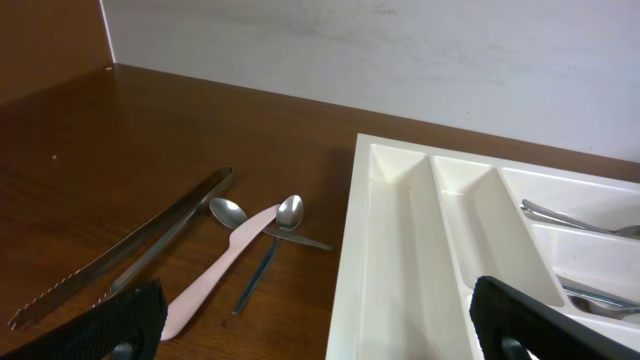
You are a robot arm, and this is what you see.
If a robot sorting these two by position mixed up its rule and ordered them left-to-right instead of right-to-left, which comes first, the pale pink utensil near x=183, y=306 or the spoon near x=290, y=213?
The pale pink utensil.
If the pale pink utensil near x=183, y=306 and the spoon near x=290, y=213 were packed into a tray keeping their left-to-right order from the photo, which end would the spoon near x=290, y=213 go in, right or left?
Right.
